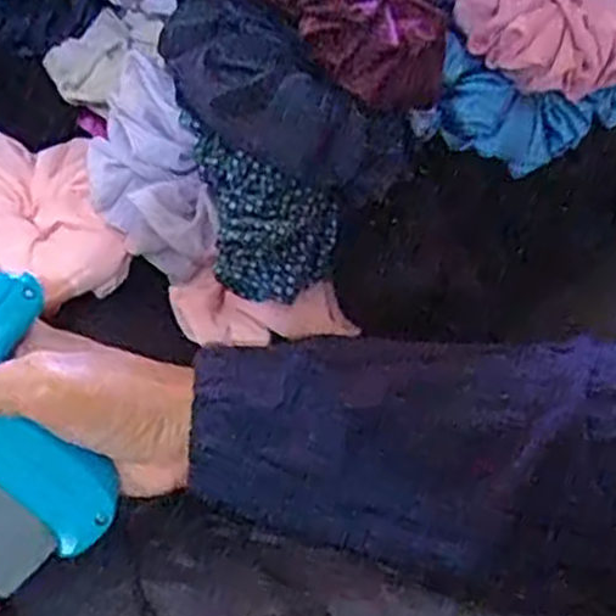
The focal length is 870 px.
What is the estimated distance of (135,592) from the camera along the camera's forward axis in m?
0.358

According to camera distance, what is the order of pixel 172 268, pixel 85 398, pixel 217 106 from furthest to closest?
pixel 172 268 > pixel 217 106 > pixel 85 398

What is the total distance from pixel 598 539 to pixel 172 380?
18.1 centimetres

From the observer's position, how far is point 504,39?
396mm

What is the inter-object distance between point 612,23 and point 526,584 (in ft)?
0.839

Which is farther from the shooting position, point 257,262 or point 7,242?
point 7,242

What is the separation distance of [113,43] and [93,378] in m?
0.247

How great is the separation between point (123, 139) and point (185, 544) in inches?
7.62

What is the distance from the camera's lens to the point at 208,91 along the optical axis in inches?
15.14

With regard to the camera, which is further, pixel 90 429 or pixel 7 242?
pixel 7 242

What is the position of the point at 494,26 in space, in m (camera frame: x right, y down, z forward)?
(0.085, -0.128, 0.399)

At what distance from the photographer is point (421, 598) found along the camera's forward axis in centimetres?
34.7

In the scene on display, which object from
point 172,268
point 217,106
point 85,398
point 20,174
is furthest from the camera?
point 20,174

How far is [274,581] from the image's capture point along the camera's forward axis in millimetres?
354

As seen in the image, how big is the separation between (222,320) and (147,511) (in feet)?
0.308

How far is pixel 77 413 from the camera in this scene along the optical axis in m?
0.324

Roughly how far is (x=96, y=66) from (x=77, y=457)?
0.788 feet

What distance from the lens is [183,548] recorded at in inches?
14.43

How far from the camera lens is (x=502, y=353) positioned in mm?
362

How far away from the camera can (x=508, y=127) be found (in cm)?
42.3

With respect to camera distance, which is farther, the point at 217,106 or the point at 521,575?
the point at 217,106

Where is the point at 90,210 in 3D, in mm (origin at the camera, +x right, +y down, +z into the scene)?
(-111, -50, 456)

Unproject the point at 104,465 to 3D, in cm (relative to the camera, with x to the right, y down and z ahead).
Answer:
(-8.1, 6.3, 34.9)
